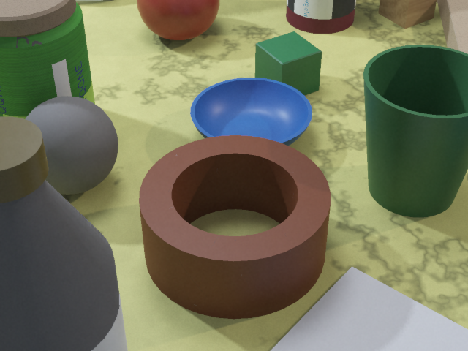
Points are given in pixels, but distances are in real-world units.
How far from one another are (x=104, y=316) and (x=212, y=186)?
0.227 metres

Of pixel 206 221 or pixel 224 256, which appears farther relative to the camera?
pixel 206 221

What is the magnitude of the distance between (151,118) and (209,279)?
0.683 ft

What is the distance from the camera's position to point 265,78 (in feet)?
1.984

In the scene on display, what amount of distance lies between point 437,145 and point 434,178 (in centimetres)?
3.0

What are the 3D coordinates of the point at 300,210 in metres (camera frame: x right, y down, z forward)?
(0.039, 0.020, 0.451)

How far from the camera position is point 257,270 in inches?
16.75

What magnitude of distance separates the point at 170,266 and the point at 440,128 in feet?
0.582

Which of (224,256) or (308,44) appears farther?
(308,44)

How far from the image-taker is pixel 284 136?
57.8 centimetres

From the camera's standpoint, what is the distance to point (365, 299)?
1.492ft

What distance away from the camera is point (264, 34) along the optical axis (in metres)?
0.708

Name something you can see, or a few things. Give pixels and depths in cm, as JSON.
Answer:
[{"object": "bowl", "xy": [251, 110], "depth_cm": 60.4}]

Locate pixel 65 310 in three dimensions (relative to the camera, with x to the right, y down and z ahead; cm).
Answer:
(-5.9, 4.7, 26.8)

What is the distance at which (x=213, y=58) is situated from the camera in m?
0.675

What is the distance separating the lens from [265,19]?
28.71 inches

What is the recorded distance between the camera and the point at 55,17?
51.1 centimetres

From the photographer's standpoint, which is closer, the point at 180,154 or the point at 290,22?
the point at 180,154
